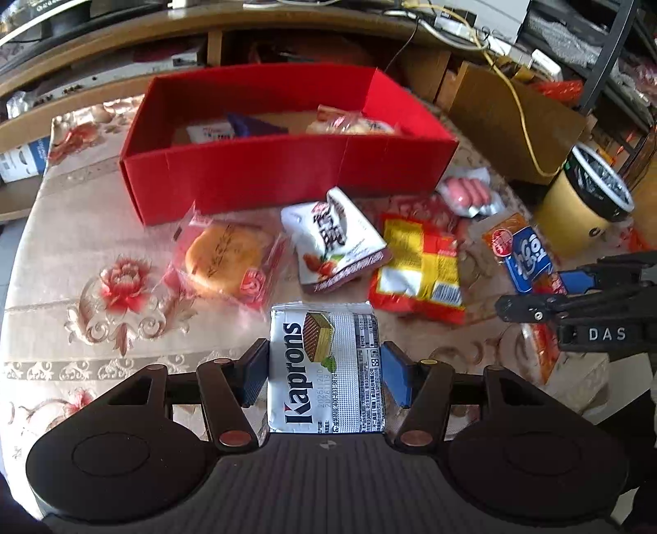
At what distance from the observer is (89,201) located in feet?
0.735

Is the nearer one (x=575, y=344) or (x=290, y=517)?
(x=290, y=517)

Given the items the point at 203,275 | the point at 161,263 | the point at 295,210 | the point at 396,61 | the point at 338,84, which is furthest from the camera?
the point at 396,61

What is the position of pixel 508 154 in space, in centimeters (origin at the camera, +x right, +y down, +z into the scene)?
(40.0, -27.2, 55.7)

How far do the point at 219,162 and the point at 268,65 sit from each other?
192mm

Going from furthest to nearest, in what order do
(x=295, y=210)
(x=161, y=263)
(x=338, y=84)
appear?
(x=338, y=84), (x=295, y=210), (x=161, y=263)

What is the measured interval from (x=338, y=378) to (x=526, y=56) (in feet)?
2.733

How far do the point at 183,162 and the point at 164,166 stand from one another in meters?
0.014

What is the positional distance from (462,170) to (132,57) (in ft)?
1.719

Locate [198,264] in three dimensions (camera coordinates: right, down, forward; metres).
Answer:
(-0.083, -0.008, 0.185)

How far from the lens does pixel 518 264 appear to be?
18.1 cm

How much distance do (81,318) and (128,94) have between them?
33.4cm

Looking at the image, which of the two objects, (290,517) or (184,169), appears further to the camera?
(184,169)

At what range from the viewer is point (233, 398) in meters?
0.078

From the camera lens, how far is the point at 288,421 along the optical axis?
0.399 feet

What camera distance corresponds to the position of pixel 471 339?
0.217m

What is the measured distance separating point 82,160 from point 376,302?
14.20 inches

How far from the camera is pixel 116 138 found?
28.6 cm

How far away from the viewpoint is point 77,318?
6.52 inches

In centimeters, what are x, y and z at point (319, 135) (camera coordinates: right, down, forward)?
(-0.6, -10.3, 20.8)

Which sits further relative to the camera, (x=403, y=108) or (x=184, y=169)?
(x=403, y=108)

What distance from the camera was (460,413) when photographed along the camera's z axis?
18.4 centimetres

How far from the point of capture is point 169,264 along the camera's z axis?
7.97 inches
